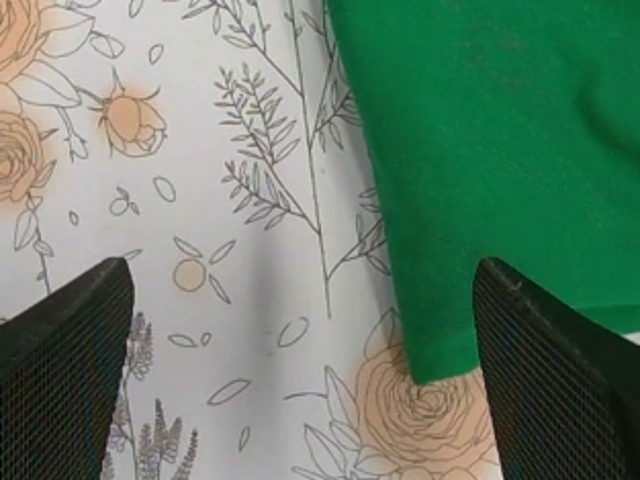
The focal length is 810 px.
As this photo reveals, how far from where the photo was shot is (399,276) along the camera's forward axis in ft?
0.725

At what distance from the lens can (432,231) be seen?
214 mm

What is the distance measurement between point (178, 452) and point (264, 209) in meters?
0.073

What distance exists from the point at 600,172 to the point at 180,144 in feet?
0.383

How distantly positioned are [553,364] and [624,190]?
129 mm

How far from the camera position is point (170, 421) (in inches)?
9.10

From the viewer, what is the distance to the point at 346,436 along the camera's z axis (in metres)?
0.232

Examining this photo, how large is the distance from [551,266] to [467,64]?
2.29 inches

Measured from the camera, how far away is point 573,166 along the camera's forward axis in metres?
0.216

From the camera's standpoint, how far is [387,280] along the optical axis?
0.760 feet

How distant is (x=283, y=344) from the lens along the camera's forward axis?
231mm

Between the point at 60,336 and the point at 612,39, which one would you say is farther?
the point at 612,39

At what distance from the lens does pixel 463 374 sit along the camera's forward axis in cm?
21.9

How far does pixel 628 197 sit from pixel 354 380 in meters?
0.091

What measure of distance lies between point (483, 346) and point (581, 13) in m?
0.114

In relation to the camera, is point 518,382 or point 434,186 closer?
point 518,382

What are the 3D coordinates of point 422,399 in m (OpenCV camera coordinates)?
(0.029, 0.045, 0.232)

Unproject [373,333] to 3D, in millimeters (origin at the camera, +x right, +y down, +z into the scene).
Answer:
(15, 26, 232)

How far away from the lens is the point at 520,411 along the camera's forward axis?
120 mm

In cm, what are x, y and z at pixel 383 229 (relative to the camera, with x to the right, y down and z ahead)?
(1.7, -0.3, 22.3)

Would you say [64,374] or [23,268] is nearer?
[64,374]
